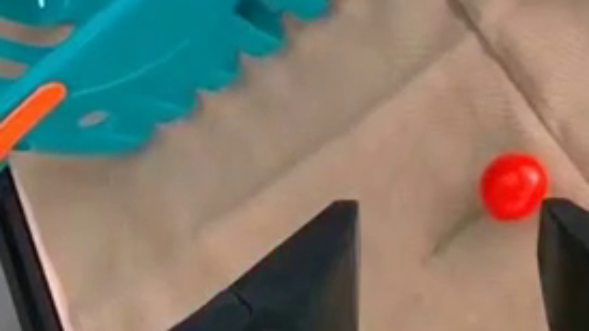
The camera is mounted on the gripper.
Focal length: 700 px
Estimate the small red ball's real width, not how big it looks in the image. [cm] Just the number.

2.5

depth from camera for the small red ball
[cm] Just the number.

25.3

